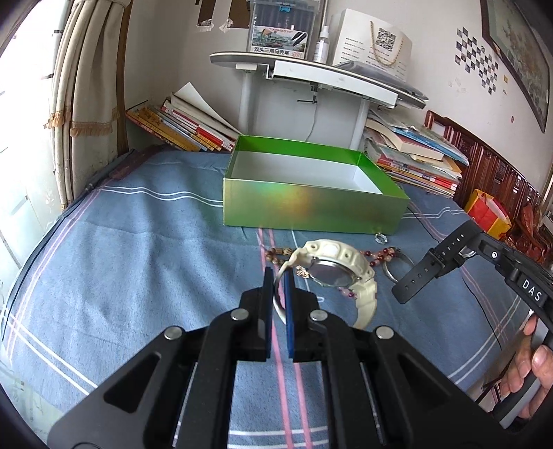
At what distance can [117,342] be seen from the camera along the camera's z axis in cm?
13.4

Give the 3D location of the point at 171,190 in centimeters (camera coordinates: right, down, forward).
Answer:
(-18.1, -5.7, 33.5)

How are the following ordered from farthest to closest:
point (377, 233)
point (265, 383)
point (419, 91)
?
point (419, 91), point (377, 233), point (265, 383)

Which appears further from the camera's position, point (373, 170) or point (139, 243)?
point (373, 170)

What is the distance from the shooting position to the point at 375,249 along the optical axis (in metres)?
0.292

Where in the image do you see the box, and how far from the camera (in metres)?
(312, 206), 0.277 metres

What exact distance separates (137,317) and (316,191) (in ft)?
0.817

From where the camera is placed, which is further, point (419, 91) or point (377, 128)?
point (377, 128)

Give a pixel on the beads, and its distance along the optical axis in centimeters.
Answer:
[386,258], 26.2 centimeters

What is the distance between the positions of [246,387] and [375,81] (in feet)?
1.580

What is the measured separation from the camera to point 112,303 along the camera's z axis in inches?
6.41

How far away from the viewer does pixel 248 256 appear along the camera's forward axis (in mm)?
252

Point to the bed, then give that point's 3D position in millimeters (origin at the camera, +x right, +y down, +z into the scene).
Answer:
(138, 241), at (-179, 23, 236)

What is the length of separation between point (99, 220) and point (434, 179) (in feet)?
2.585

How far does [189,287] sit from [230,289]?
4.4 cm

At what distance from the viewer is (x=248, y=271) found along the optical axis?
0.234 meters

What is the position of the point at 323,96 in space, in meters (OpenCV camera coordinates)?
(0.142, -0.388, 0.556)

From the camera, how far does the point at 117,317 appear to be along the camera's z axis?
0.154 metres

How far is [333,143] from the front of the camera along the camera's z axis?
0.657 m

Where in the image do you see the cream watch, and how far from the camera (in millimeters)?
[332, 273], 122 millimeters

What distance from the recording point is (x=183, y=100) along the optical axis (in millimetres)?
388
